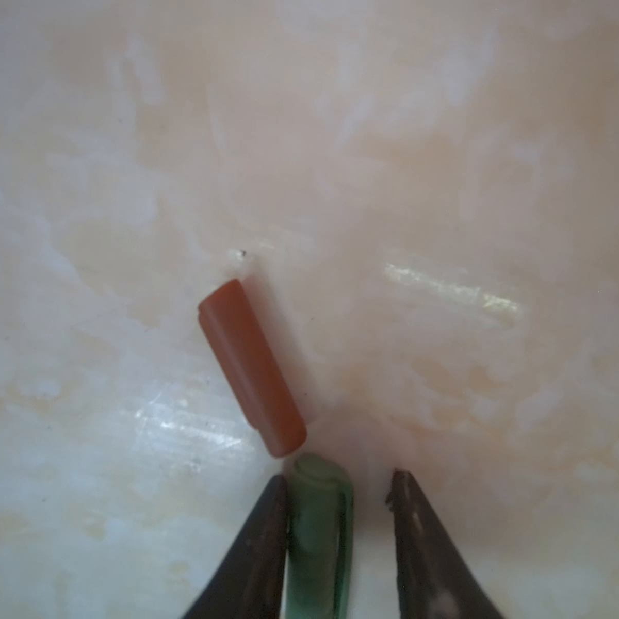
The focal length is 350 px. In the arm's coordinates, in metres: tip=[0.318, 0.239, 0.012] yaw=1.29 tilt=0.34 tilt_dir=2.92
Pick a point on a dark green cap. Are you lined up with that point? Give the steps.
Dark green cap: at (318, 525)
Where the gripper would land: (338, 495)
Error right in the image ≈ -0.005 m
Error up in the image ≈ -0.004 m
Image right, in the arm's axes = (cos(yaw), sin(yaw)) = (cos(1.29), sin(1.29)) = (0.277, 0.961)
Image up, in the arm's axes = (-sin(yaw), cos(yaw)) = (-0.961, 0.277)
Move = error right × image right + error up × image up = -0.005 × (0.277, 0.961) + (-0.004) × (-0.961, 0.277) = (0.002, -0.006) m
New position = tip + move = (0.318, 0.239) + (0.002, -0.006) = (0.320, 0.233) m
Length of the move = √(0.002² + (-0.006)²) = 0.006 m
Lined up (within 0.02 m)? 0.006 < 0.02, so yes
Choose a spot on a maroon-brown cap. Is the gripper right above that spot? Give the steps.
Maroon-brown cap: at (250, 370)
Where the gripper would land: (338, 495)
Error right in the image ≈ -0.022 m
Error up in the image ≈ 0.034 m
Image right, in the arm's axes = (cos(yaw), sin(yaw)) = (cos(1.29), sin(1.29)) = (0.277, 0.961)
Image up, in the arm's axes = (-sin(yaw), cos(yaw)) = (-0.961, 0.277)
Move = error right × image right + error up × image up = -0.022 × (0.277, 0.961) + 0.034 × (-0.961, 0.277) = (-0.039, -0.012) m
New position = tip + move = (0.318, 0.239) + (-0.039, -0.012) = (0.279, 0.227) m
Length of the move = √((-0.039)² + (-0.012)²) = 0.041 m
Lined up (within 0.02 m)? 0.041 ≥ 0.02, so no
